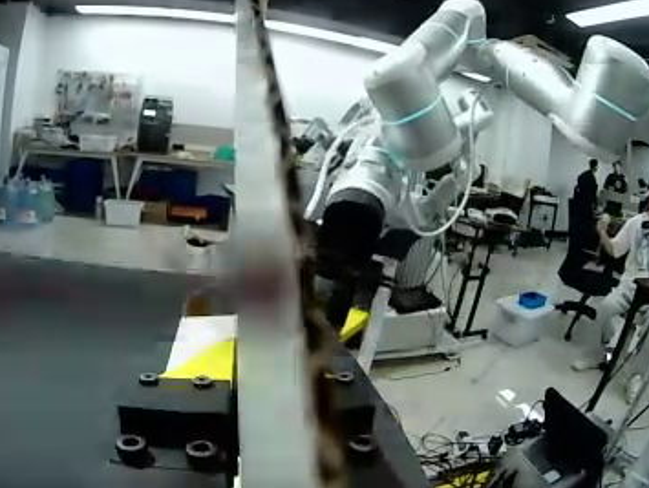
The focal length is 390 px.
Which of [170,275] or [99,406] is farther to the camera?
[170,275]

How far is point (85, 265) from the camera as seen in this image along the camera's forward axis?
0.599 m

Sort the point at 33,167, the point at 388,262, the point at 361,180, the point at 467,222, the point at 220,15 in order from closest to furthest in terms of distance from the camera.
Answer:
1. the point at 361,180
2. the point at 388,262
3. the point at 467,222
4. the point at 33,167
5. the point at 220,15

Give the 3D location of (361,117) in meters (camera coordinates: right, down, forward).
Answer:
(0.238, -0.753, 2.251)

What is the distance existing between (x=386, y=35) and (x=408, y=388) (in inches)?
180.19

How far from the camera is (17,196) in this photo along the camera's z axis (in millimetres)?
2715

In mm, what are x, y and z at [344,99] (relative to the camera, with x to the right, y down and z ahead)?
(321, -1948, 5017)

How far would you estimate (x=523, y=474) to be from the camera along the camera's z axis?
0.810 meters

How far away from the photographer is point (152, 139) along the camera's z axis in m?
3.923

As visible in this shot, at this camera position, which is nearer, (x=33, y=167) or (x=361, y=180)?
(x=361, y=180)

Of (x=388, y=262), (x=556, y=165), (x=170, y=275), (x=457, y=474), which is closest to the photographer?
(x=170, y=275)

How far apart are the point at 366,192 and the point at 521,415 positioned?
169.9 cm

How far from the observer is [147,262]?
2809 millimetres

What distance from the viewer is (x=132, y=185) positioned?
3927 mm

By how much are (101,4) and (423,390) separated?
5.056m

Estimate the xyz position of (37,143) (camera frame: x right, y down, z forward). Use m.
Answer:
(-3.277, -1.113, 3.446)

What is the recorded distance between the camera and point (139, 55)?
4.024 meters

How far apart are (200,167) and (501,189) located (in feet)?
15.347

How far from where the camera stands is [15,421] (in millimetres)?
228

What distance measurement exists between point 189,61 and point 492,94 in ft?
15.948

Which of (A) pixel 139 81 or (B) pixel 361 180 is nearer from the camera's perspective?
(B) pixel 361 180

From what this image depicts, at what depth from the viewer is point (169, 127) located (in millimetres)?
3937

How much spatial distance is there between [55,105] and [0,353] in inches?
195.65
